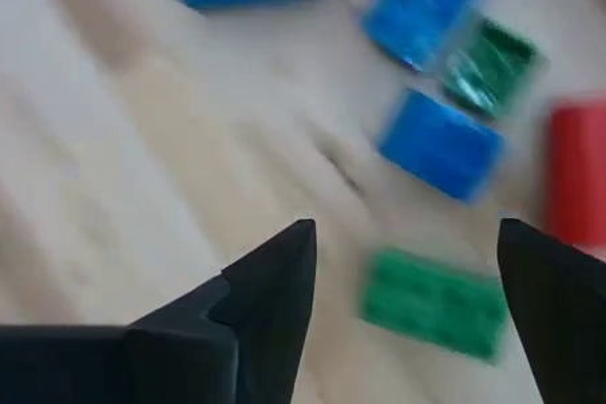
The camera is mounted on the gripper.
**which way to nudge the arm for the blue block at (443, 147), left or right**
The blue block at (443, 147)? right.

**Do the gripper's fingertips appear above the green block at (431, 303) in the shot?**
Yes.

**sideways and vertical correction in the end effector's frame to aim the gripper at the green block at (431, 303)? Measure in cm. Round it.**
It's 2 cm to the right and 6 cm down in the gripper's frame.

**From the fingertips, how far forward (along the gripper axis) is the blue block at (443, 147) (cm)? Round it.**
Around 8 cm forward.

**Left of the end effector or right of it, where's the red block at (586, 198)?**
Easy: right.

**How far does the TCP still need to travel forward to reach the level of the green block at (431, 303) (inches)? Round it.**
Something like 2 in.

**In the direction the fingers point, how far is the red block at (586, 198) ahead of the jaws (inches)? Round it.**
Roughly 2 in ahead of the tips.

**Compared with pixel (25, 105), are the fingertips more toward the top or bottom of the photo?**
The fingertips are closer to the bottom edge than pixel (25, 105).

